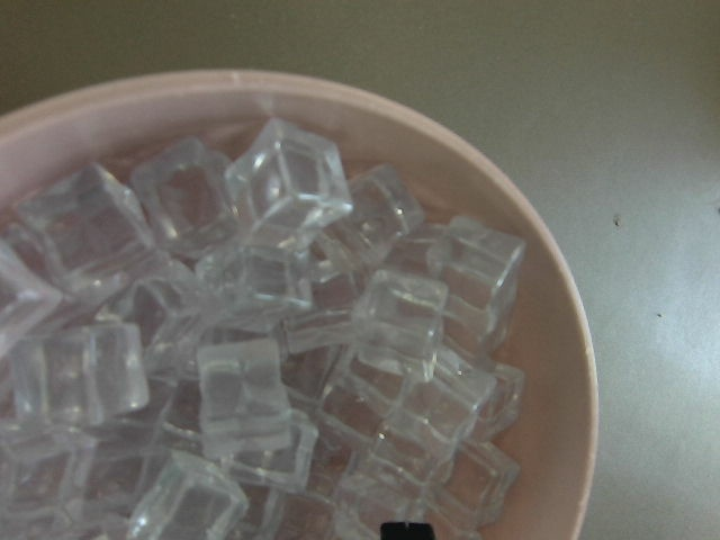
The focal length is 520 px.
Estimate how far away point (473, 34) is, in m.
0.236
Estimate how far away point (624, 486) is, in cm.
33.6
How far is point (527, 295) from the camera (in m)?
0.156
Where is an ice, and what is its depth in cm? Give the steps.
Pixel: (75, 376)
Endpoints: (70, 329), (86, 423)
Apparent size = √((86 − 70)² + (423 − 329)²) = 95 px
True size ≈ 2.4 cm
Distance = focal length × true size ÷ apparent size = 520 × 2.4 ÷ 95 = 13.1 cm
